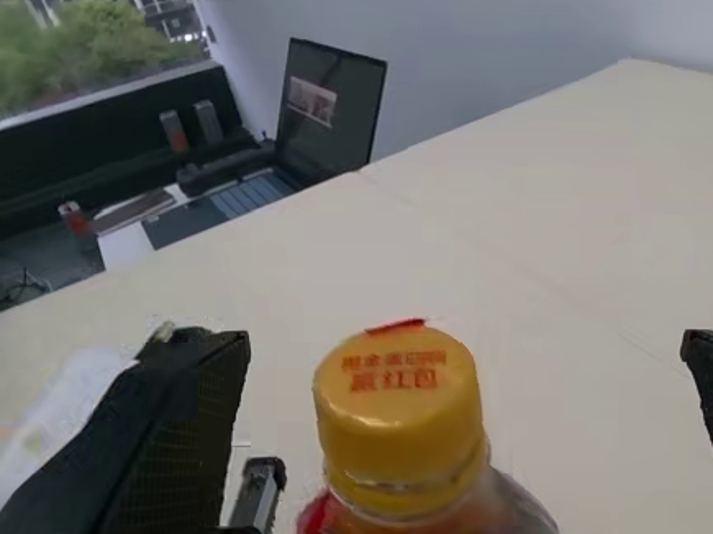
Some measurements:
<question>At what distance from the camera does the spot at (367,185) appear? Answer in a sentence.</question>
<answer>The distance between the lens and the spot at (367,185) is 26.3in.</answer>
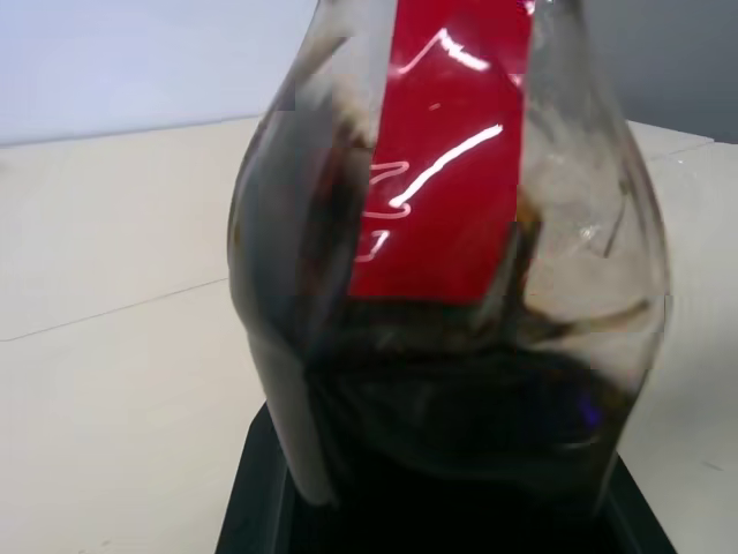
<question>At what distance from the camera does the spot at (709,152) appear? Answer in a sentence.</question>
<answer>The distance between the lens and the spot at (709,152) is 21.6in.</answer>
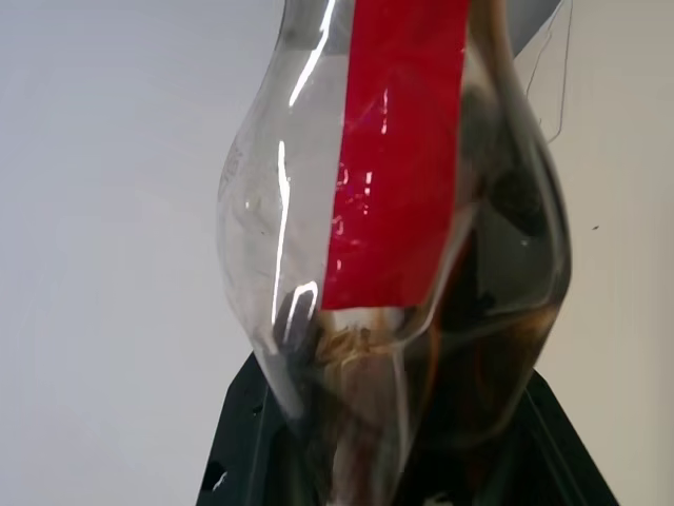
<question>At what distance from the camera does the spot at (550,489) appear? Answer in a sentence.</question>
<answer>The distance between the lens and the spot at (550,489) is 2.4in.</answer>
